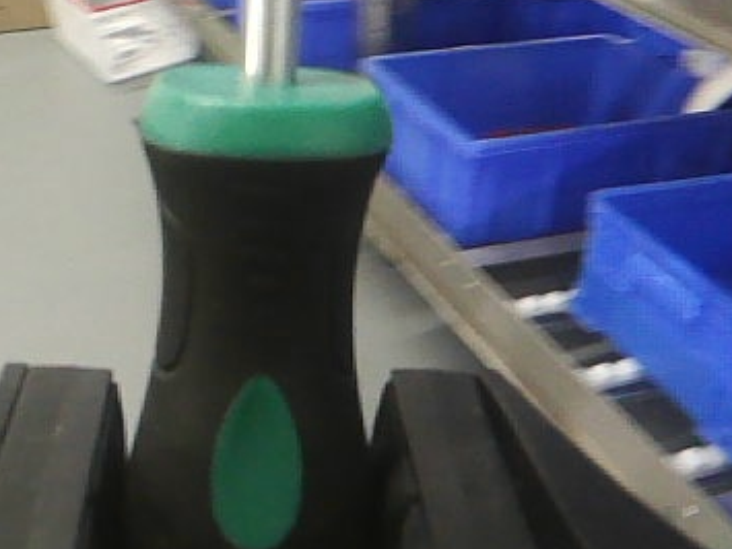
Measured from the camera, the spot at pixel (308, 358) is 11.1 cm away.
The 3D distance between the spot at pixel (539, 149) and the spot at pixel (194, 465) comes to 131.3 cm.
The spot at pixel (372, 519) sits 11.5 cm from the camera.
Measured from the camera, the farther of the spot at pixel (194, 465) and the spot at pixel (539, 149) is the spot at pixel (539, 149).
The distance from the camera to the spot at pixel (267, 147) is 10.4 cm.
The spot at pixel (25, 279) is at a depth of 200.7 cm.
